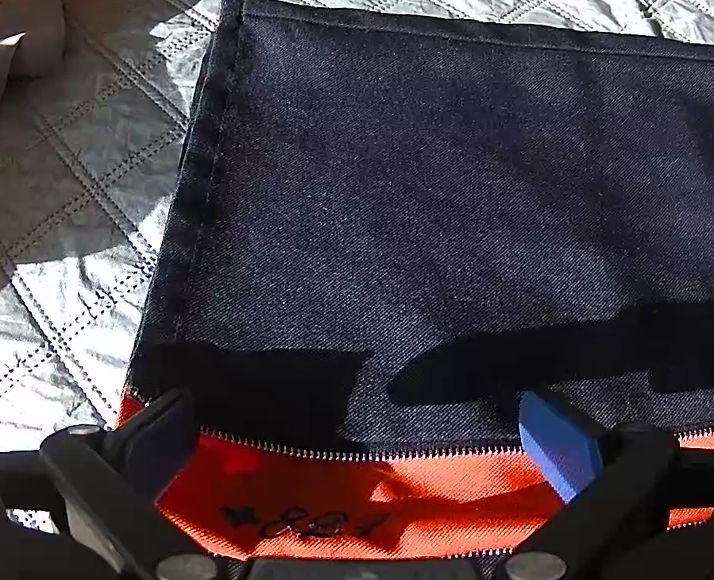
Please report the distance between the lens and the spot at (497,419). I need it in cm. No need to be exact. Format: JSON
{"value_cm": 19}
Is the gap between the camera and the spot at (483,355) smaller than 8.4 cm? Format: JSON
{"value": false}
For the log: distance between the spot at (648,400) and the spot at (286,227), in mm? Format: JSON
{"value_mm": 147}
